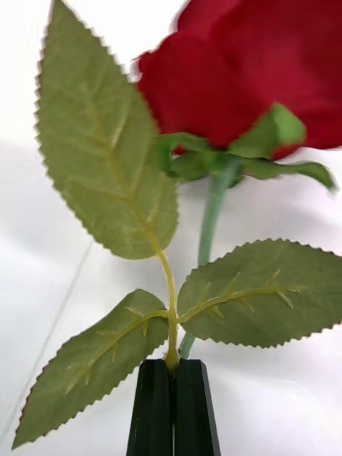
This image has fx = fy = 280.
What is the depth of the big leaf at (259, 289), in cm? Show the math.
Actual size ≈ 3.1 cm
Edges: (259, 241), (259, 345)
Apparent size = 345 − 241 = 104 px
Distance = focal length × actual size ÷ apparent size = 280 × 3.1 ÷ 104 = 8.3 cm
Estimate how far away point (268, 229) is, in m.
0.153
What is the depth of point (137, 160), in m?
0.084
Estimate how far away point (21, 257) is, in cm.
15.0
